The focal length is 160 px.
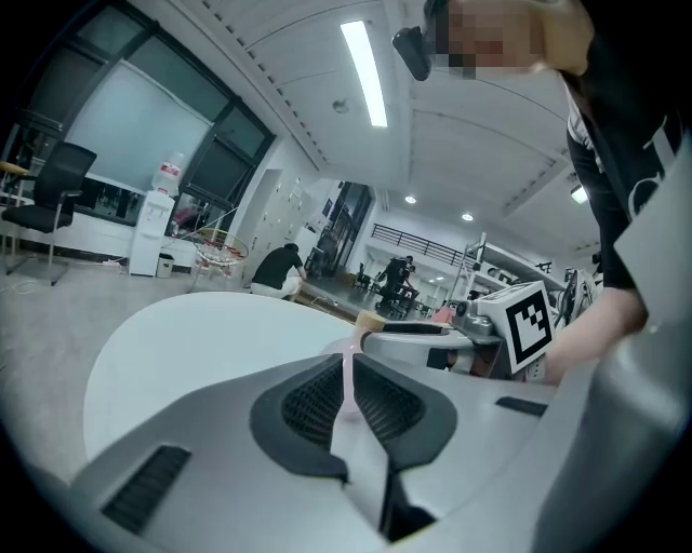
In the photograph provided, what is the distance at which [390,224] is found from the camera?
520.9cm

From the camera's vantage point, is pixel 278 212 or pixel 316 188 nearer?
pixel 278 212

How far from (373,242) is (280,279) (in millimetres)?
4263

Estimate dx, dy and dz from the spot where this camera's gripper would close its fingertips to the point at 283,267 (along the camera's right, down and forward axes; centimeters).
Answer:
(-69.9, -15.0, 162.1)

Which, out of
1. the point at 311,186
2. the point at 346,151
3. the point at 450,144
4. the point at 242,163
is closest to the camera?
the point at 450,144

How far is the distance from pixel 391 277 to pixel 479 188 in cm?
232.5

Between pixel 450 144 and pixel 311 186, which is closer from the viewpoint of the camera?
pixel 450 144

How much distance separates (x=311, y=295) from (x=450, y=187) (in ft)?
10.32

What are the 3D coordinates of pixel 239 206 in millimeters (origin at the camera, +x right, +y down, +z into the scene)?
(-1723, -1121, 2242)

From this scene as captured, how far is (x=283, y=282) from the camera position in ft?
5.62

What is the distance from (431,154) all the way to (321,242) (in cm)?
324.7

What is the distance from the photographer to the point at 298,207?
8.598ft

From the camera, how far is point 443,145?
1.66 metres

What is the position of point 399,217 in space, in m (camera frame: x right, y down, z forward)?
(1.804, -1.994, 5.226)

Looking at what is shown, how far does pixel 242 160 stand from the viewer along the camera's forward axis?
78.77 inches

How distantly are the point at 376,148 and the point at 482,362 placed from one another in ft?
10.22

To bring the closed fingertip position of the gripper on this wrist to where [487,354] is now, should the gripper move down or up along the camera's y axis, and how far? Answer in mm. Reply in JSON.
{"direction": "down", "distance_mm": 27}

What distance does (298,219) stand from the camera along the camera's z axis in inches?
107.75

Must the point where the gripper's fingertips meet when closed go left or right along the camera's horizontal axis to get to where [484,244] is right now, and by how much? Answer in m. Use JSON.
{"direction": "right", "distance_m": 1.816}

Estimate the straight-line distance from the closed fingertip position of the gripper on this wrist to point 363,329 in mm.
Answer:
64

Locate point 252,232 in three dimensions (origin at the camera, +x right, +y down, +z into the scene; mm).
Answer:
(-1315, -609, 2063)

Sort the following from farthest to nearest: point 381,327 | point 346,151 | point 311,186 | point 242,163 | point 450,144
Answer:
point 311,186, point 346,151, point 242,163, point 450,144, point 381,327

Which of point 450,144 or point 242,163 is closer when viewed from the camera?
point 450,144

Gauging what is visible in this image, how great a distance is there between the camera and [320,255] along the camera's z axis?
14.070ft

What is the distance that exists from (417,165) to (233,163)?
9.698ft

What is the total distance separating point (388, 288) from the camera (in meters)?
3.38

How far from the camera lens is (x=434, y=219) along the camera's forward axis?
193.89 inches
